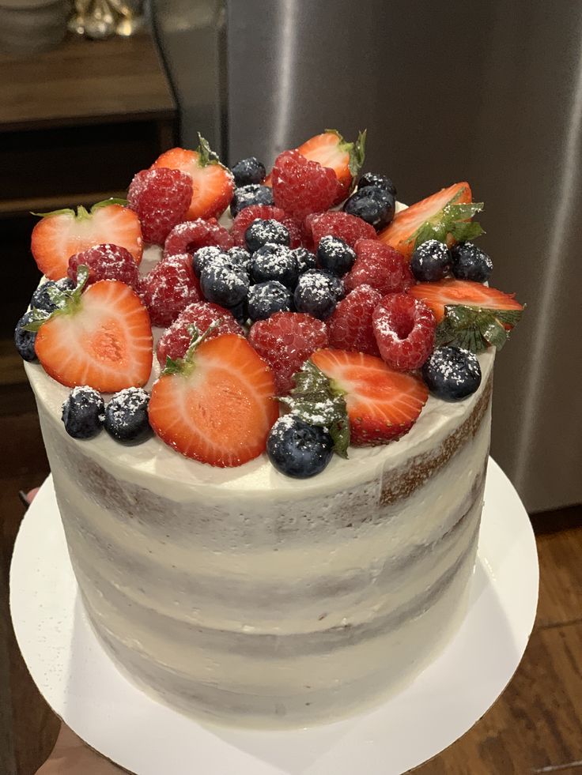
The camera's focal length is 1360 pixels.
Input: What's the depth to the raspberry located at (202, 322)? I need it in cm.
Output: 45.0
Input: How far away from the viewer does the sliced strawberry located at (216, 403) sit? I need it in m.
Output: 0.429
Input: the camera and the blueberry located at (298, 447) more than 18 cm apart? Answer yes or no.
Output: yes
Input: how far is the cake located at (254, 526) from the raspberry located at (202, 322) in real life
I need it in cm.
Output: 7.1
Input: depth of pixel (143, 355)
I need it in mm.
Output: 450
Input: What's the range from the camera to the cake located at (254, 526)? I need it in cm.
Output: 43.0
